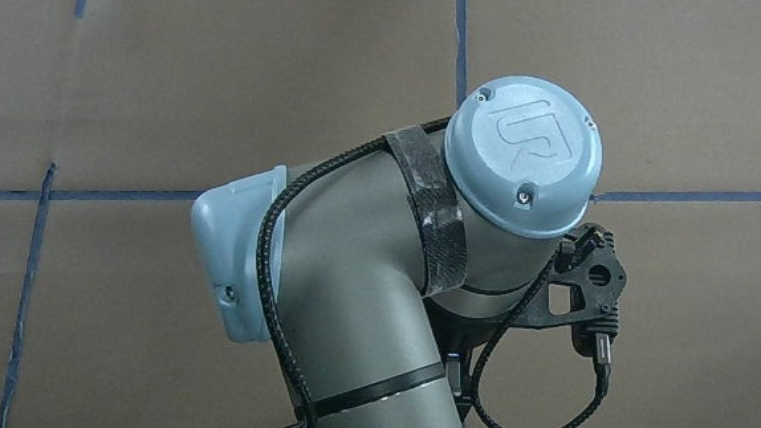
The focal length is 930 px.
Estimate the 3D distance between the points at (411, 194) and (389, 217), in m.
0.016
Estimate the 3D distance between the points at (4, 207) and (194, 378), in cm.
26.4
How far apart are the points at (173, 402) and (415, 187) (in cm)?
48.4
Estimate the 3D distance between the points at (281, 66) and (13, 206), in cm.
29.2
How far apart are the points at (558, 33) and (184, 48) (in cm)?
38.6
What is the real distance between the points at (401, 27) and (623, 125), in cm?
25.7
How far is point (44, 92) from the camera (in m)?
0.933
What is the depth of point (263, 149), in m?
0.917
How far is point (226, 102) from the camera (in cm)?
93.2
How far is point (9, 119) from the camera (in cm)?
93.0
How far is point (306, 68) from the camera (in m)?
0.944
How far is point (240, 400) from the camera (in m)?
0.823
